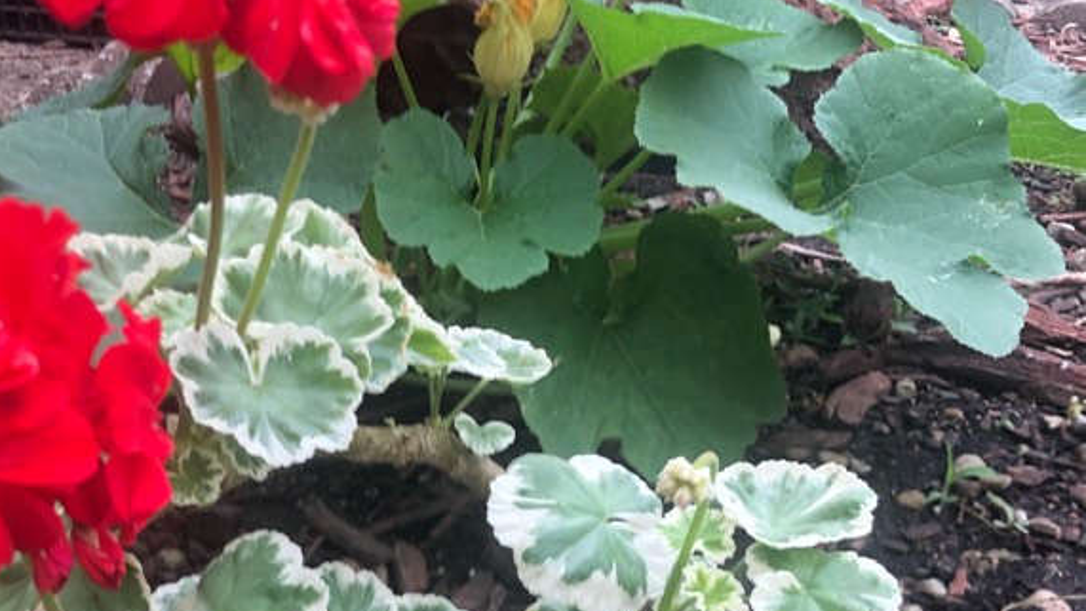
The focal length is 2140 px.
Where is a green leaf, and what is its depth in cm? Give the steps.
Pixel: (651, 351)
Endpoints: (487, 316), (765, 343)
Size in pixels = √((765 - 487)² + (343 - 316)²) = 279 px
True size ≈ 12.7 cm
Distance = focal length × true size / size in pixels = 2140 × 12.7 / 279 = 97.4 cm
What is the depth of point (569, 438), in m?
0.946
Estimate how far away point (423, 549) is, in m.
0.998
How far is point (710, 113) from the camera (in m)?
0.938
